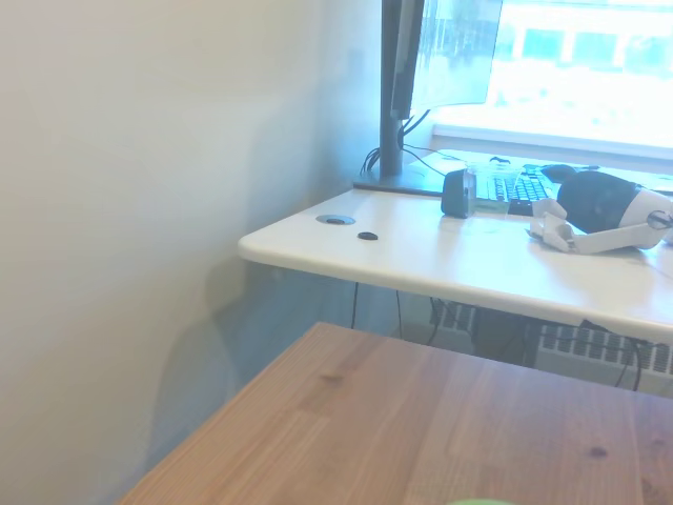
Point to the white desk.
(442,257)
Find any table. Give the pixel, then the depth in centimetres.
(421,421), 51.4 cm
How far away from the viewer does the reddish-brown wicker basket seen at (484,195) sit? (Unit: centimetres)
I can't find the reddish-brown wicker basket in this picture.
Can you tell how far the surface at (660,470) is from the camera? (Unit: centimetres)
47.4 cm
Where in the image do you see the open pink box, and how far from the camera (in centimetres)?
I don't see any open pink box in this image.
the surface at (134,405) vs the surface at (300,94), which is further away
the surface at (300,94)
